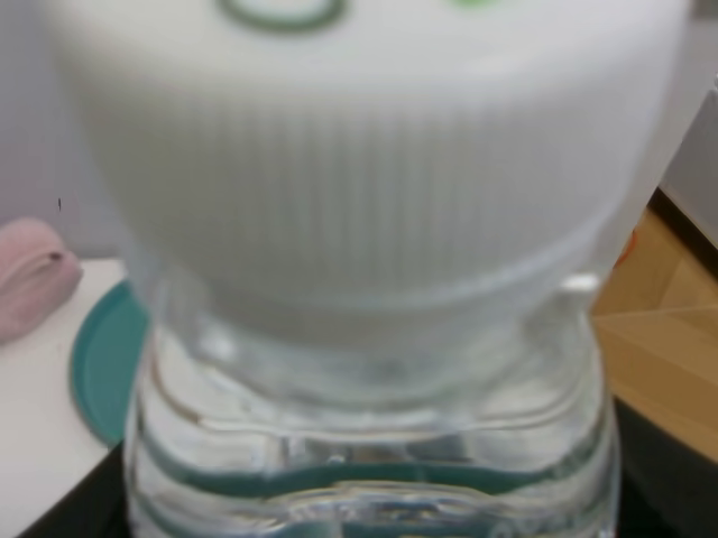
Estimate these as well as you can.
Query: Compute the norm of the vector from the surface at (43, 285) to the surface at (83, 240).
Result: 10.2 centimeters
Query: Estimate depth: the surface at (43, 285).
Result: 55.9 centimeters
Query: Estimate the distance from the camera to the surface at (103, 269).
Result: 61.2 centimeters
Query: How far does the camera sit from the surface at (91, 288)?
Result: 59.5 centimeters
